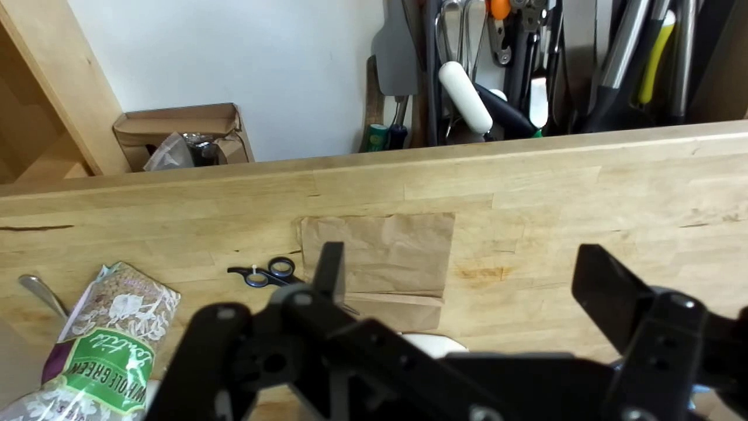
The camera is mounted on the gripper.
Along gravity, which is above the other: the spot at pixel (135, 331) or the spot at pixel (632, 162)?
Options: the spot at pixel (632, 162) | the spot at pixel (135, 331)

the spot at pixel (135, 331)

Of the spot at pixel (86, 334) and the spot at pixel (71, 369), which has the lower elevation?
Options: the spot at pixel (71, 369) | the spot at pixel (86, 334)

the spot at pixel (86, 334)

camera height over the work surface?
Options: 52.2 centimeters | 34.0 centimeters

34.0 centimeters

